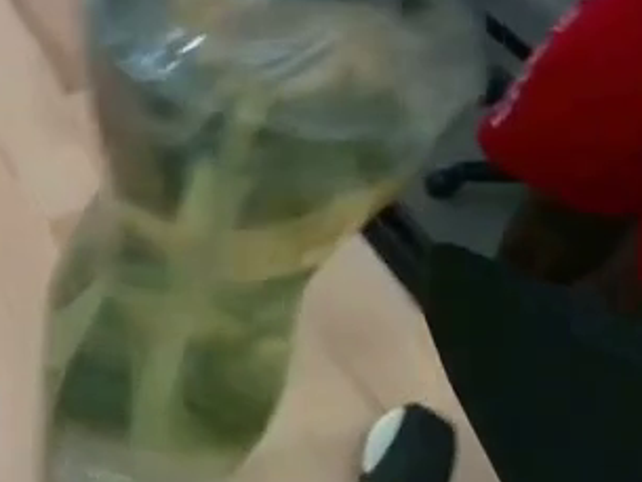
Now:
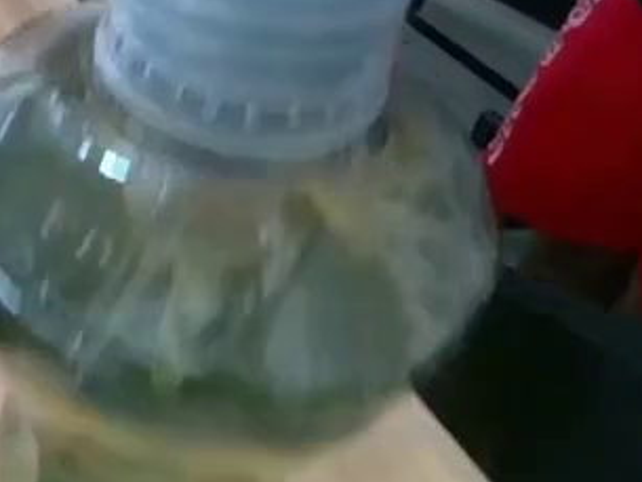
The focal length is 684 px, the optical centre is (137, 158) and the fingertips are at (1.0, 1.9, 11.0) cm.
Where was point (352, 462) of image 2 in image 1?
[336, 327]
